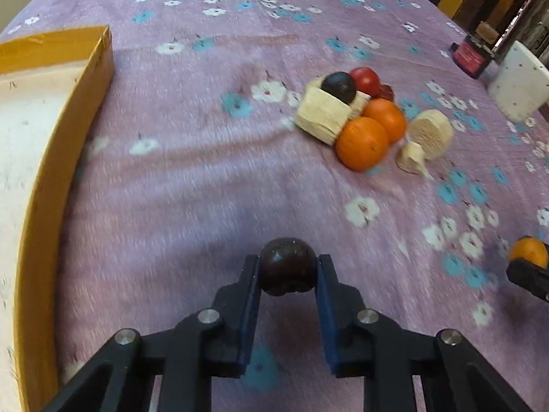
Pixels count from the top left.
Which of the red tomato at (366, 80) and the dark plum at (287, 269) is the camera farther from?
The red tomato.
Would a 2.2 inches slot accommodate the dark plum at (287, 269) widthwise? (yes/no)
Yes.
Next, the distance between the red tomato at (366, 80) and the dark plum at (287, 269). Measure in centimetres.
16.5 centimetres.
